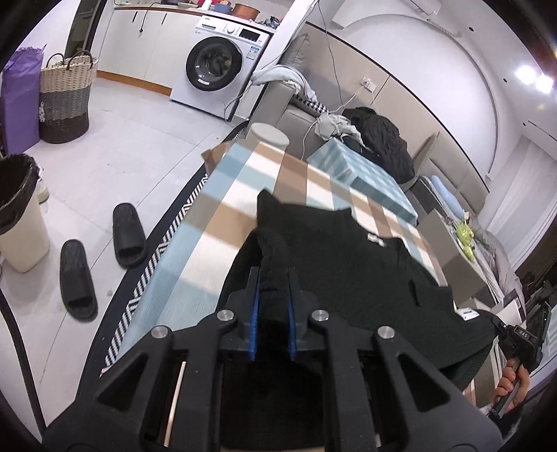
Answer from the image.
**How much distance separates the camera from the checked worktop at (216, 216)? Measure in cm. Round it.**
30 centimeters

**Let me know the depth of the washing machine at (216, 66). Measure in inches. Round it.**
58 inches

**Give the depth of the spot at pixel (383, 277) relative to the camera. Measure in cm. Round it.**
35 centimeters

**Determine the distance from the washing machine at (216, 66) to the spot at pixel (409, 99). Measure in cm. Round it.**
230 centimeters

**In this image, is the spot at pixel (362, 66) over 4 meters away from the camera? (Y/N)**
N

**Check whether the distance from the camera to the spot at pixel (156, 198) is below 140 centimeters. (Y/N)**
Y

